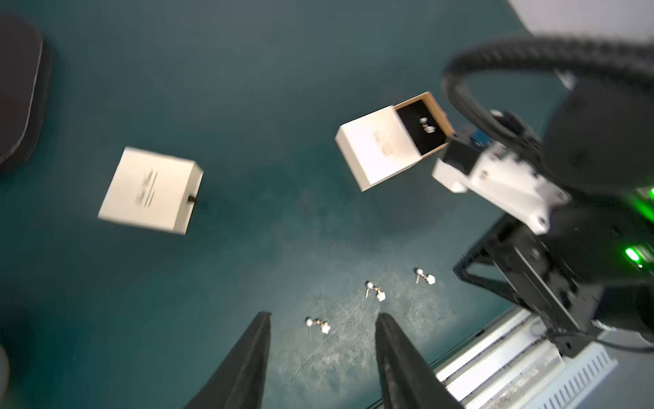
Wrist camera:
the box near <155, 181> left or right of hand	left
